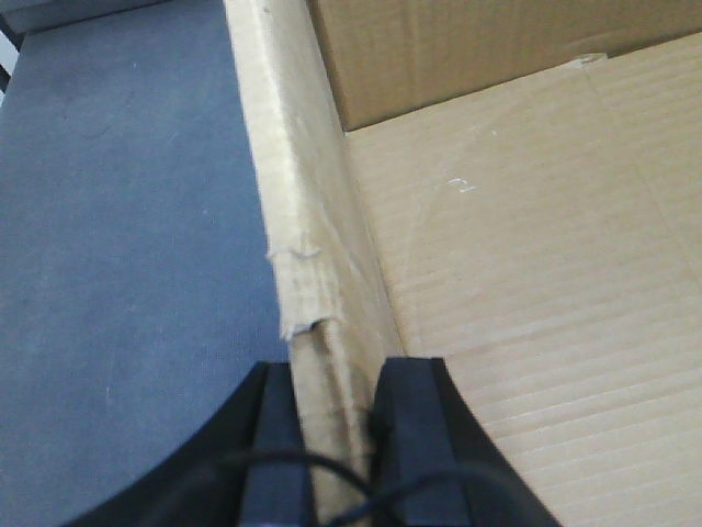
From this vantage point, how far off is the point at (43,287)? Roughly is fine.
Depth: 23 in.
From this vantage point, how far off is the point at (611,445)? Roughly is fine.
Depth: 10 in.
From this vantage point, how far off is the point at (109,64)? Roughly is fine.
Depth: 31 in.
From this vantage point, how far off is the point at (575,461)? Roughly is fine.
Depth: 10 in.
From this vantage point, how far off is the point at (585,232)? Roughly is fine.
Depth: 12 in.
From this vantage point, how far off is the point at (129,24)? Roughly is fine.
Depth: 33 in.
